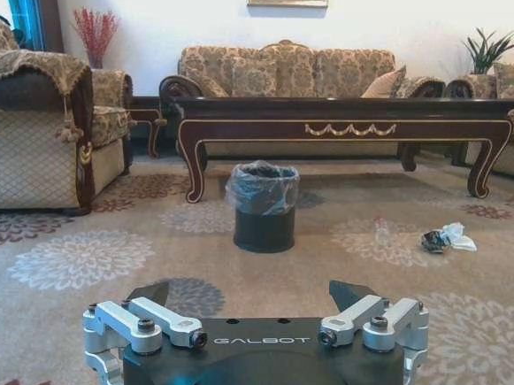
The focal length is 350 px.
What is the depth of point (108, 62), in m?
3.469
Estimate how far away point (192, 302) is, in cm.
92.9
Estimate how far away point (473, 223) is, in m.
1.510
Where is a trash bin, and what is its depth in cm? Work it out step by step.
Location: (261, 189)
Opposite edges: (232, 204), (294, 209)
Span in pixels = sqrt((294 - 232)^2 + (209 - 204)^2) = 62 px
Actual span: about 21.4 cm
Depth = focal length * actual span / span in pixels = 350 * 21.4 / 62 = 120.8 cm
